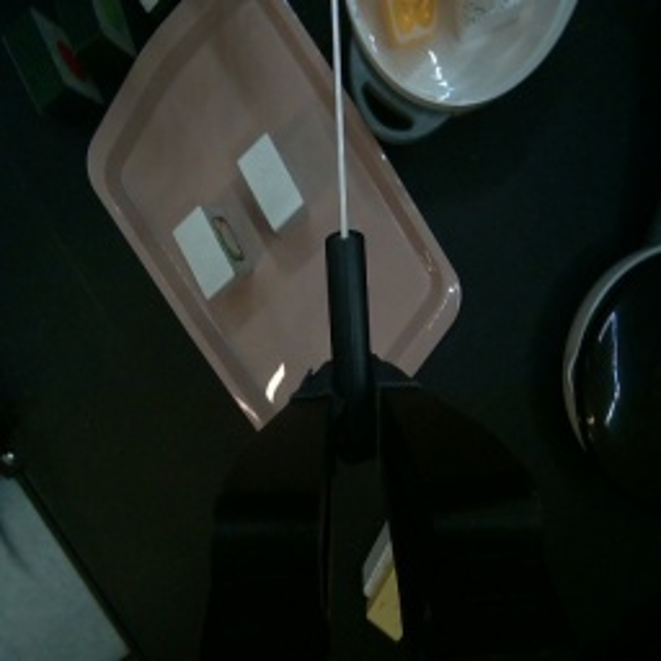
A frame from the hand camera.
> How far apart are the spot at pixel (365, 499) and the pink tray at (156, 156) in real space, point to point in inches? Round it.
9 in
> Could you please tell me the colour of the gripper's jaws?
Black
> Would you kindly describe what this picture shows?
A black gripper holds a dark handle with a thin pale shaft above a dark surface, with a tray carrying two blocks, a pale dish with items in it, and a dark rounded object with a shiny rim around it.
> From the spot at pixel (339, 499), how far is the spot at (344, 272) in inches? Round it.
8 in
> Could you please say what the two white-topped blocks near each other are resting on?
A pink tray
